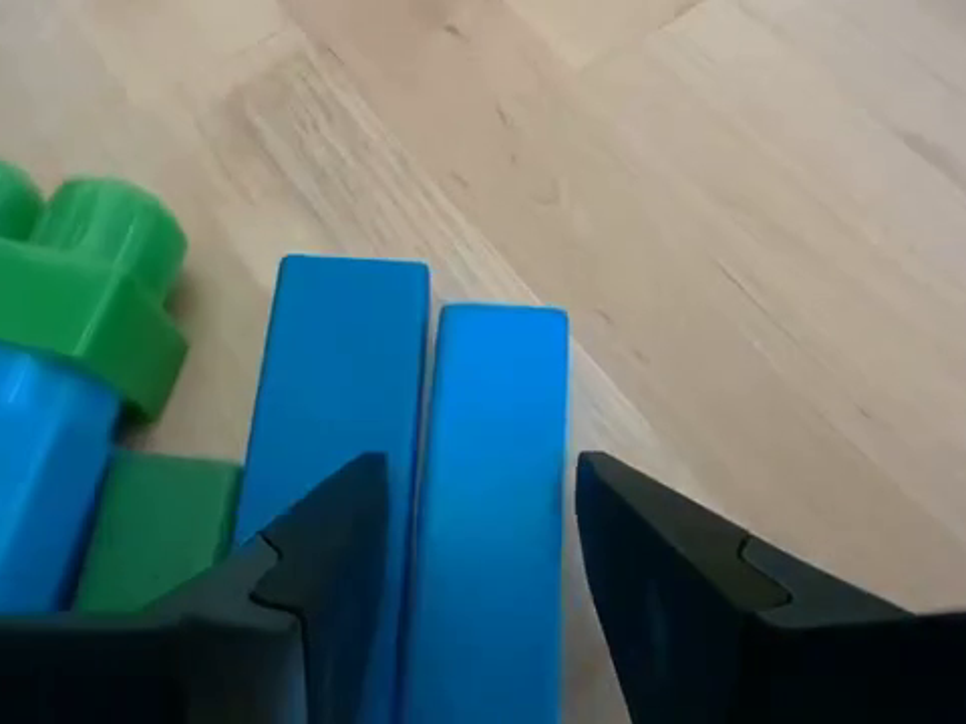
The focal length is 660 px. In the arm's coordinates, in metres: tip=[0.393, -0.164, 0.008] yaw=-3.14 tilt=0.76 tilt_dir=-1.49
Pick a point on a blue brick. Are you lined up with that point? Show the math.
Blue brick: pixel (494, 483)
Spot straight below the gripper: (486, 480)
Gap right in the image ~ 0.001 m
Gap up in the image ~ -0.001 m
Image right, in the arm's axes = (cos(yaw), sin(yaw)) = (cos(-3.14), sin(-3.14)) = (-1.000, -0.002)
Image up, in the arm's axes = (-sin(yaw), cos(yaw)) = (0.002, -1.000)
Move = gap right * image right + gap up * image up = 0.001 * (-1.000, -0.002) + (-0.001) * (0.002, -1.000) = (-0.001, 0.001) m
Goal = tip + move = (0.393, -0.164) + (-0.001, 0.001) = (0.392, -0.163) m
Distance to move = sqrt((-0.001)**2 + 0.001**2) = 0.001 m
Lined up (within 0.02 m)? 0.001 < 0.02, so yes
